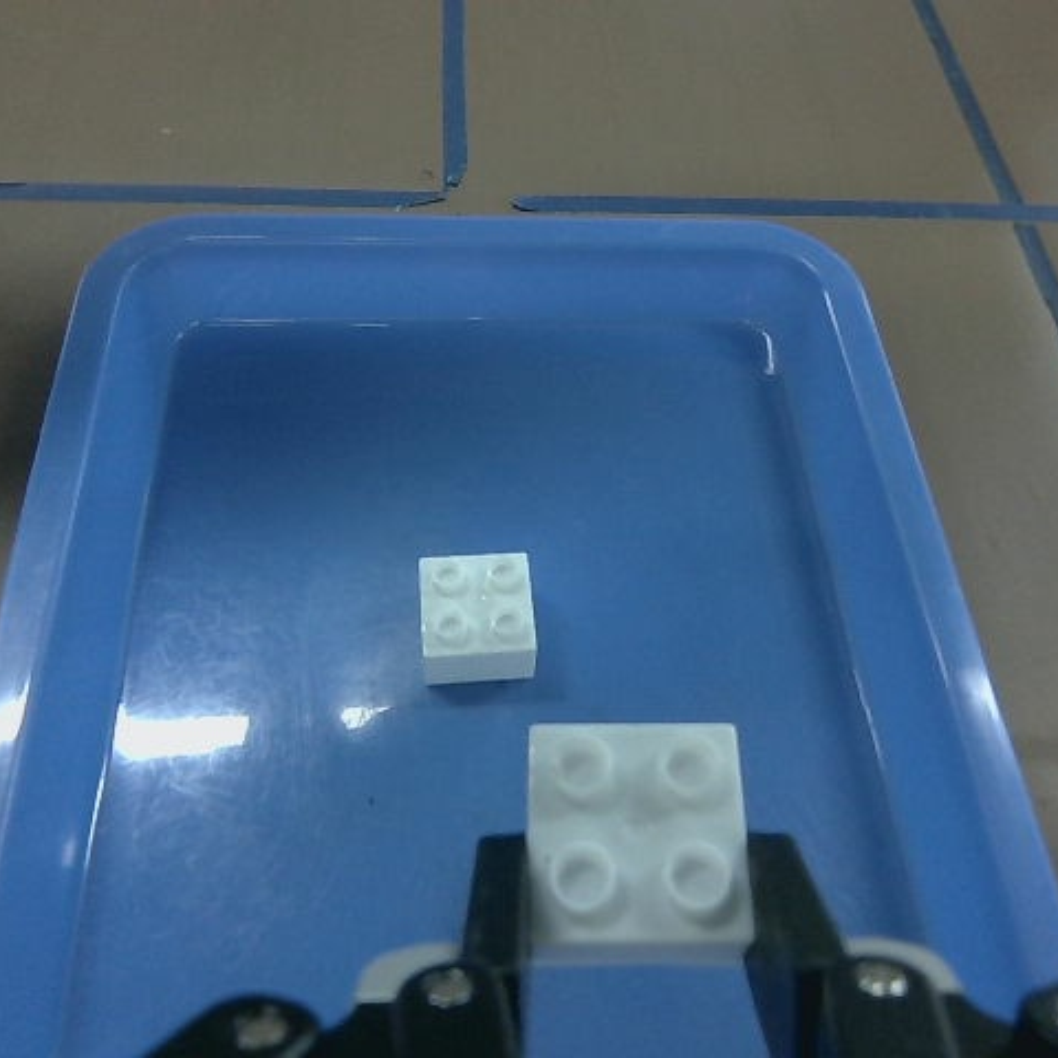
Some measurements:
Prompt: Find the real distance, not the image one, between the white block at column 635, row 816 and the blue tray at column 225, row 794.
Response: about 16.6 centimetres

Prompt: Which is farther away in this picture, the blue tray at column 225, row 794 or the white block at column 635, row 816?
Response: the blue tray

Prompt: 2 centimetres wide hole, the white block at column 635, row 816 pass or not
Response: no

